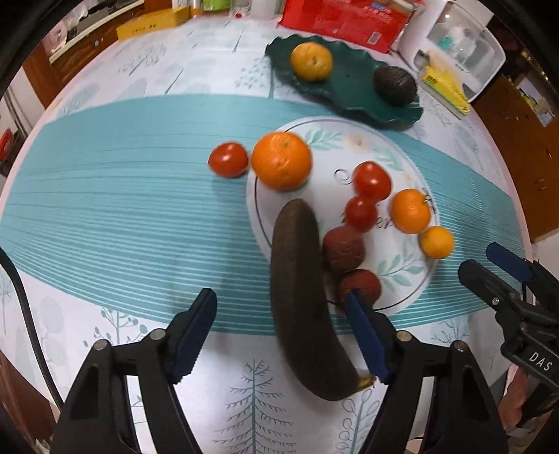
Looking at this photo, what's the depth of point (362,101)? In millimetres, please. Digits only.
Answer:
222
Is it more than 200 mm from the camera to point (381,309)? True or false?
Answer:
false
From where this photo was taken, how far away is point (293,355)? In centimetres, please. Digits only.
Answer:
10.7
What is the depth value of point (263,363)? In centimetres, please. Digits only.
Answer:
12.6
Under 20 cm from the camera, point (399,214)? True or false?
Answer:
true
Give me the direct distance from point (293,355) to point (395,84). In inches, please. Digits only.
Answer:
12.5
